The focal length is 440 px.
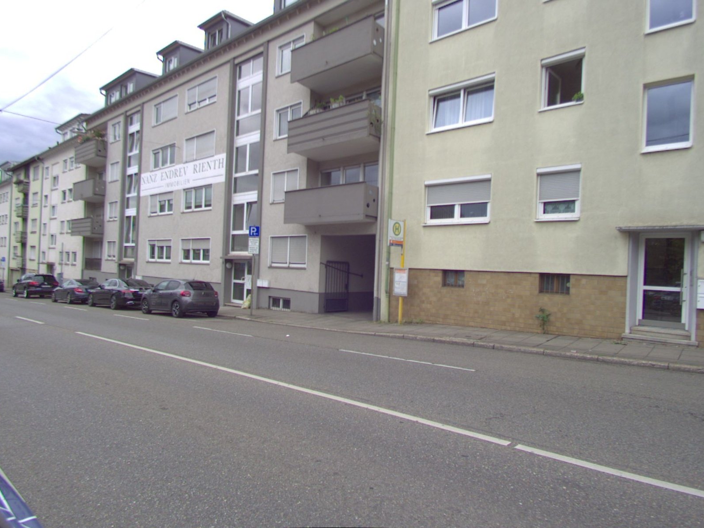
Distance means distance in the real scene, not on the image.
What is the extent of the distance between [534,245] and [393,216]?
474 cm

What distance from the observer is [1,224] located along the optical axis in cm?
5382

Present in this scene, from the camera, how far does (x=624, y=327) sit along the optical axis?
10.6 metres

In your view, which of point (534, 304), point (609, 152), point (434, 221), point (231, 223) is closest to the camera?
point (609, 152)

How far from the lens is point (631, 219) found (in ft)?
34.6

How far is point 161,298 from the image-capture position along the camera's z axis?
1686 cm

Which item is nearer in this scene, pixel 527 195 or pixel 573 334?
pixel 573 334

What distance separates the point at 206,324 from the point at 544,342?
1037 cm

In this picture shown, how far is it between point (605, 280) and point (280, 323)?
10.2 m

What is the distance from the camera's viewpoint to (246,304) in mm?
19829

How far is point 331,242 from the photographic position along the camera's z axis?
58.2 ft

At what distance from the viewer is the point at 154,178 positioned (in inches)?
1052

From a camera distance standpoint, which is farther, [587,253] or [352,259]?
[352,259]

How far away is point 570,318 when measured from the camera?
11334 millimetres

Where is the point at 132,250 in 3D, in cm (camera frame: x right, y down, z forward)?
(-1520, -94, 2992)

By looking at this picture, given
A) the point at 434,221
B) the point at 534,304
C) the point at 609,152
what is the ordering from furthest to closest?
1. the point at 434,221
2. the point at 534,304
3. the point at 609,152

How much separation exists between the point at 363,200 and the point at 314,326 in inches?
173

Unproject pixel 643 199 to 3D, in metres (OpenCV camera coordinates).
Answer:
(6.76, -1.44, 10.37)

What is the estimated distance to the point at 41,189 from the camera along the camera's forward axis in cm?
4256

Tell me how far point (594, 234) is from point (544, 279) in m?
1.67

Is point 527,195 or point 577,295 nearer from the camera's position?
point 577,295

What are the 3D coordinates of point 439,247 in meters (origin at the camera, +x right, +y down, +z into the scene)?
(2.72, -0.50, 13.73)

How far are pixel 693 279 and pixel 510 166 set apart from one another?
501cm
